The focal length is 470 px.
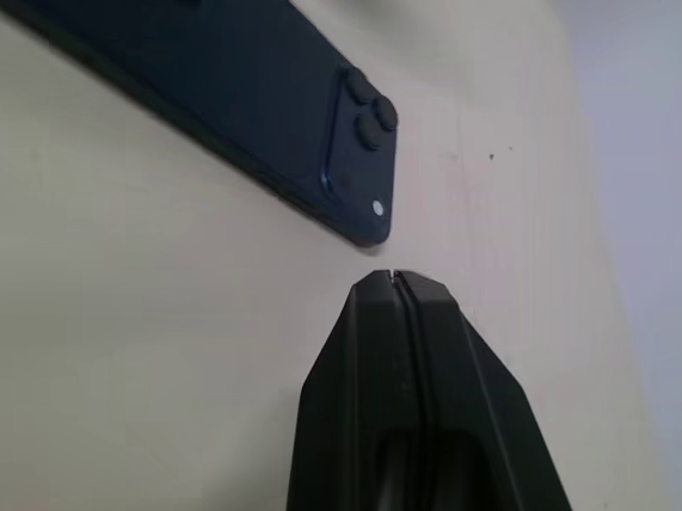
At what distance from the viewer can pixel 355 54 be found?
0.235 m

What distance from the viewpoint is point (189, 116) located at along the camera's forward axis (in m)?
0.134

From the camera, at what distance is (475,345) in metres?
0.070

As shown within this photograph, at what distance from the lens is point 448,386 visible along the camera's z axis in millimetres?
62

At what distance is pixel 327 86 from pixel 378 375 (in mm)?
155

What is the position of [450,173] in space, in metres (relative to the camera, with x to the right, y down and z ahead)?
(0.064, -0.048, 0.274)

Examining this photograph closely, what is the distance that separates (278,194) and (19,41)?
0.274 feet

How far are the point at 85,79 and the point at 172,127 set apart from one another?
2.5 centimetres

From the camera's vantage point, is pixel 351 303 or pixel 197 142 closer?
pixel 351 303

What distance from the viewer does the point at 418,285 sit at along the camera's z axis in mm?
82

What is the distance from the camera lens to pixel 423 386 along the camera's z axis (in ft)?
0.207

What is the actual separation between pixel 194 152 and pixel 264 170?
0.022 m

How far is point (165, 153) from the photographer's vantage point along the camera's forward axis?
13.5 centimetres

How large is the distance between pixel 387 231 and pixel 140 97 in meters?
0.107

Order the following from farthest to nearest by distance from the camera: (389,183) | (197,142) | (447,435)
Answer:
(389,183) > (197,142) > (447,435)

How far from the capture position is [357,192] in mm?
187

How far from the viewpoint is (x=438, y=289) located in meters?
0.082

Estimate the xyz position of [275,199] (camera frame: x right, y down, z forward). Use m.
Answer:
(-0.023, -0.020, 0.167)

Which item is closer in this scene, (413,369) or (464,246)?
(413,369)

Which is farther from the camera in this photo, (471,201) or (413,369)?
(471,201)

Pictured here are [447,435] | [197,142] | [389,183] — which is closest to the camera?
[447,435]

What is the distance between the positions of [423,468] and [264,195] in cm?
11.9

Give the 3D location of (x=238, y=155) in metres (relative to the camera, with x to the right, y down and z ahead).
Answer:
(-0.032, -0.031, 0.146)
